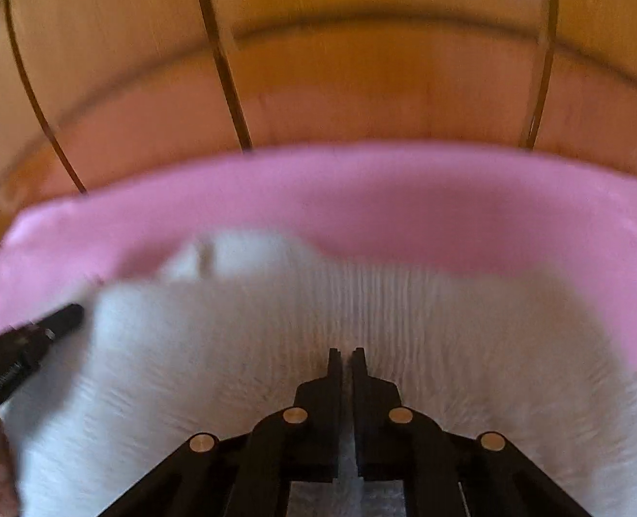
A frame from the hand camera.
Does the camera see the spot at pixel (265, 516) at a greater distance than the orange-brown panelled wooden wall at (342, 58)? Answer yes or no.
no
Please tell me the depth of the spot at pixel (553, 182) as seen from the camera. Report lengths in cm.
Roughly 25.4 centimeters from the viewpoint.
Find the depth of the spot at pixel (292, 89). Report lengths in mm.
That's 307 millimeters.
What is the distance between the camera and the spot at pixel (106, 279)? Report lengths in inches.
The spot at pixel (106, 279) sits about 9.6 inches away.
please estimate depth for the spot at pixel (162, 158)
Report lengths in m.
Estimated at 0.402 meters.
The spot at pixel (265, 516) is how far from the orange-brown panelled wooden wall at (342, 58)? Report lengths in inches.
It's about 13.9 inches.
